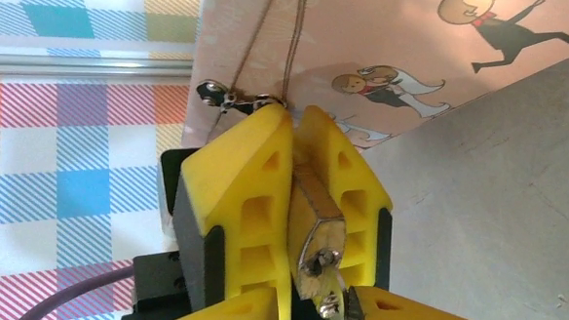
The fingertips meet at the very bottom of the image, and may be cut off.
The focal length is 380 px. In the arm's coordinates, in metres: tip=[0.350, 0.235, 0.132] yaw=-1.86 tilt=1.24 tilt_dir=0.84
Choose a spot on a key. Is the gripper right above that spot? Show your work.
Key: at (326, 284)
Going straight down, the gripper lands: right of the picture
Gap right in the picture ≈ -0.013 m
Gap up in the picture ≈ -0.001 m
Picture right, in the arm's axes = (cos(yaw), sin(yaw)) = (cos(-1.86), sin(-1.86)) = (-0.285, -0.958)
Picture up, in the arm's axes = (-sin(yaw), cos(yaw)) = (0.958, -0.285)
Move = gap right × picture right + gap up × picture up = -0.013 × (-0.285, -0.958) + (-0.001) × (0.958, -0.285) = (0.003, 0.013) m
Target = tip + move = (0.350, 0.235) + (0.003, 0.013) = (0.353, 0.248) m
Length of the move = √(0.003² + 0.013²) = 0.013 m
Lined up (within 0.02 m)? 0.013 < 0.02, so yes
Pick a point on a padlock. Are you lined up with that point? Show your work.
Padlock: at (310, 211)
Going straight down, the gripper lands: right of the picture
Gap right in the picture ≈ -0.008 m
Gap up in the picture ≈ 0.022 m
Picture right, in the arm's axes = (cos(yaw), sin(yaw)) = (cos(-1.86), sin(-1.86)) = (-0.285, -0.958)
Picture up, in the arm's axes = (-sin(yaw), cos(yaw)) = (0.958, -0.285)
Move = gap right × picture right + gap up × picture up = -0.008 × (-0.285, -0.958) + 0.022 × (0.958, -0.285) = (0.023, 0.001) m
Target = tip + move = (0.350, 0.235) + (0.023, 0.001) = (0.373, 0.236) m
Length of the move = √(0.023² + 0.001²) = 0.023 m
Lined up (within 0.02 m)? 0.023 ≥ 0.02, so no
